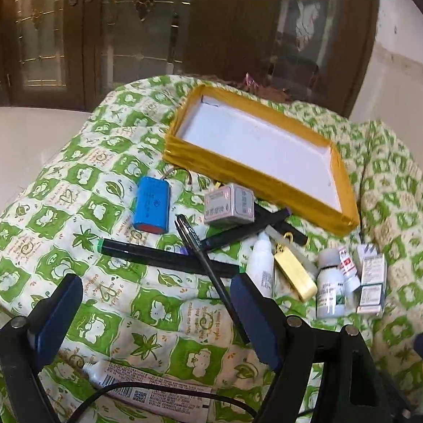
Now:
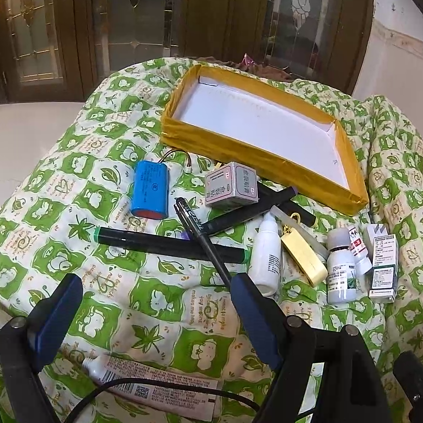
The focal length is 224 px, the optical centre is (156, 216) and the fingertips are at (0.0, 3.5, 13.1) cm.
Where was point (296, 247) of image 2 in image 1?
[288, 265]
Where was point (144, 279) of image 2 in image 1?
[145, 290]
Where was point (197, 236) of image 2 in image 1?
[195, 251]
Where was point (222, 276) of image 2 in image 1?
[218, 290]
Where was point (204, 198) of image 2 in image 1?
[203, 216]
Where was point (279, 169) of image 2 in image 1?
[275, 190]
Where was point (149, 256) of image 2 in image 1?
[149, 268]
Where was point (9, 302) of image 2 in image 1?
[11, 306]
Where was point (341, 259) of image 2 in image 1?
[330, 277]
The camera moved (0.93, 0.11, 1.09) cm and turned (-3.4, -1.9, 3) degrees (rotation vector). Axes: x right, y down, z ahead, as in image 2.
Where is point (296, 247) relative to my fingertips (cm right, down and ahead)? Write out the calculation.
In image 1: (288, 265)
Lens distortion: too large to triangulate
Estimated depth ≈ 17.9 cm
Right of the camera ≈ 13.2 cm
Down from the camera ≈ 2.9 cm
From the fingertips = (right, down, depth) - fingertips = (13.2, 2.9, 17.9) - (0.0, 3.5, 13.1) = (13.2, -0.6, 4.8) cm
Would closing now pinch that exact spot? no
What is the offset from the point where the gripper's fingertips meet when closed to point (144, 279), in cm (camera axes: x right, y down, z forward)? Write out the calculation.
In image 1: (145, 290)
Lens distortion: small
Corrected for the turn = (145, 290) rotated by (3.4, 1.9, -3) degrees = (156, 276)
Disparity in x = 156 - 144 = 12 px
Pixels from centre = 156 - 156 = 0 px
Depth = (focal length × move right - pixels from centre × move ahead) / disparity = (224 × 0.93 - 0 × 1.09) / 12 = (208.32 - 0) / 12 = 208.32 / 12 = 17.4 cm
Right of the camera = (x - centre x) × depth / focal length = (144 - 156) × 17.4 / 224 = -0.9 cm
Down from the camera = (y - centre y) × depth / focal length = (279 - 216) × 17.4 / 224 = 4.9 cm
From the fingertips = (right, down, depth) - fingertips = (-0.9, 4.9, 17.4) - (0.0, 3.5, 13.1) = (-0.9, 1.4, 4.3) cm
Would closing now pinch that exact spot? no
